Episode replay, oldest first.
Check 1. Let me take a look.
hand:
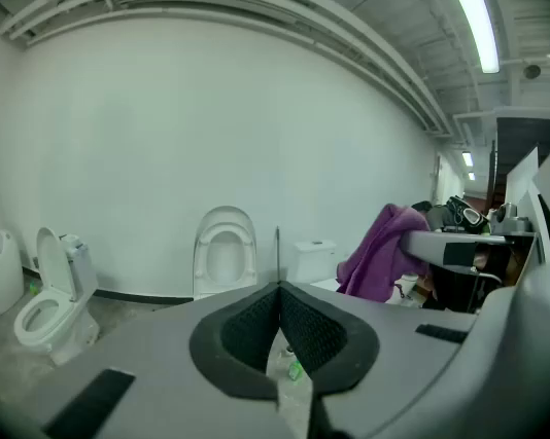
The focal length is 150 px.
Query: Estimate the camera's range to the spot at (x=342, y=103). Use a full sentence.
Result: The camera is separated from the spot at (x=342, y=103) by 102.5 cm.
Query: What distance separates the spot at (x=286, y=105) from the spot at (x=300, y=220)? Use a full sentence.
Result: The distance of the spot at (x=286, y=105) from the spot at (x=300, y=220) is about 79.8 cm.
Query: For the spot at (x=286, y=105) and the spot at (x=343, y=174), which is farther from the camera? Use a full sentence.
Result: From the camera's viewpoint, the farther of the spot at (x=286, y=105) and the spot at (x=343, y=174) is the spot at (x=343, y=174).
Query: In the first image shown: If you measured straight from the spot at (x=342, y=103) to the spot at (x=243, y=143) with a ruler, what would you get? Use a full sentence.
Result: The actual distance between the spot at (x=342, y=103) and the spot at (x=243, y=143) is close to 91.7 cm.
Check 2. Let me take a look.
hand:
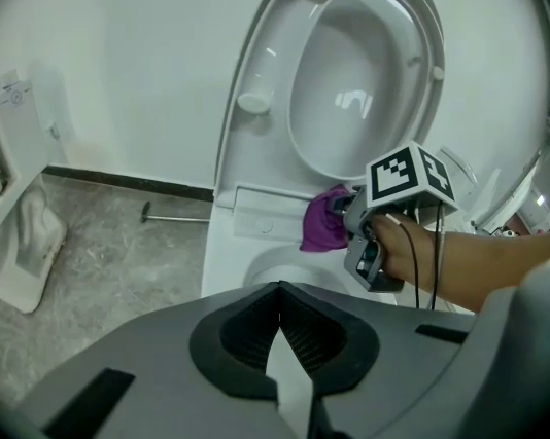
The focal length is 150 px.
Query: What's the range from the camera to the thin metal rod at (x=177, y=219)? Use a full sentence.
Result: The picture puts the thin metal rod at (x=177, y=219) at a depth of 71.1 cm.
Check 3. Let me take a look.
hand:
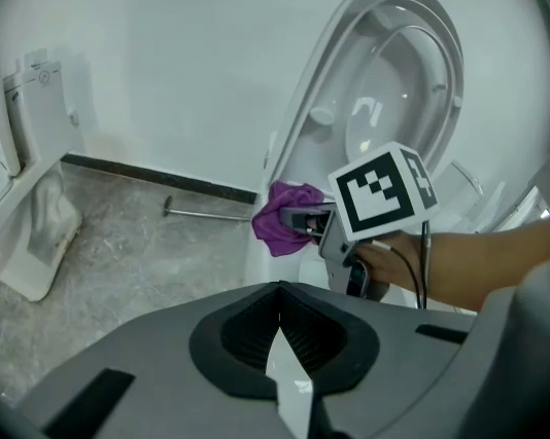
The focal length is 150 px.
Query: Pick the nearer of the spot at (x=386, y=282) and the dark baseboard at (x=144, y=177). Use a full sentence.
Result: Weighing the spot at (x=386, y=282) against the dark baseboard at (x=144, y=177) for camera distance, the nearer is the spot at (x=386, y=282).
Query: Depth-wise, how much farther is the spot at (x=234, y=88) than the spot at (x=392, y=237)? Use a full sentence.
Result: Relative to the spot at (x=392, y=237), the spot at (x=234, y=88) is further back by 33.3 cm.
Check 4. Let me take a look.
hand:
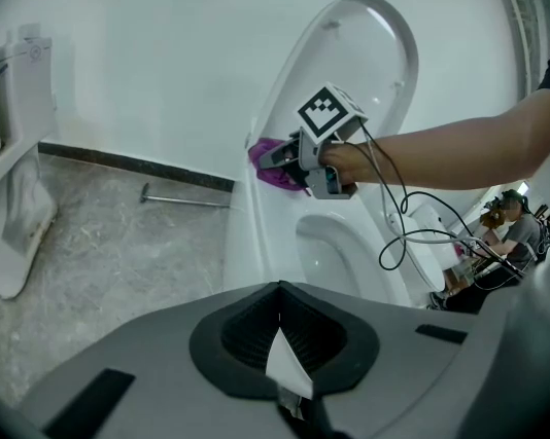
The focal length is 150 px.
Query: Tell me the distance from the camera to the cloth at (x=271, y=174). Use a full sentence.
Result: From where the picture was taken, the cloth at (x=271, y=174) is about 29.9 cm away.
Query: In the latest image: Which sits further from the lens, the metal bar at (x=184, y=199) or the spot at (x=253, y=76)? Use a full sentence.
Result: Checking the spot at (x=253, y=76) against the metal bar at (x=184, y=199), the farther from the camera turns out to be the metal bar at (x=184, y=199).
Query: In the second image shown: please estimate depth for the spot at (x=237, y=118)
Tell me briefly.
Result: The spot at (x=237, y=118) sits 19.1 cm from the camera.
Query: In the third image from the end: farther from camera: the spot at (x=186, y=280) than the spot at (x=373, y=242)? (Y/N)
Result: Y
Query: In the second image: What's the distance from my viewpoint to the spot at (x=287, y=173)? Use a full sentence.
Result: Relative to the camera, the spot at (x=287, y=173) sits at a depth of 27.1 cm.
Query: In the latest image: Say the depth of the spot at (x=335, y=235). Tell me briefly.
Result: The spot at (x=335, y=235) is at a depth of 45.4 cm.
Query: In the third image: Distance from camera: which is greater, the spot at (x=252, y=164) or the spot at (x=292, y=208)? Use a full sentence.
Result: Given the spot at (x=252, y=164) and the spot at (x=292, y=208), the farther one from the lens is the spot at (x=252, y=164).
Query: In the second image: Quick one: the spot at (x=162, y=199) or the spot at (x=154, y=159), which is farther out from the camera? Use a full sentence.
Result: In terms of distance to the camera, between the spot at (x=154, y=159) and the spot at (x=162, y=199) the larger belongs to the spot at (x=162, y=199).
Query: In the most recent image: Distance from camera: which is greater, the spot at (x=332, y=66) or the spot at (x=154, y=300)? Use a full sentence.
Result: Comparing how far the spot at (x=332, y=66) and the spot at (x=154, y=300) are from the camera, the farther is the spot at (x=154, y=300).
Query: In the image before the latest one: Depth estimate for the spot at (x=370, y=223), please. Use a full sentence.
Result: Judging by eye, the spot at (x=370, y=223) is 11.2 cm from the camera.
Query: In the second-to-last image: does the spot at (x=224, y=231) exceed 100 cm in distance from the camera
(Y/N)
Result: N
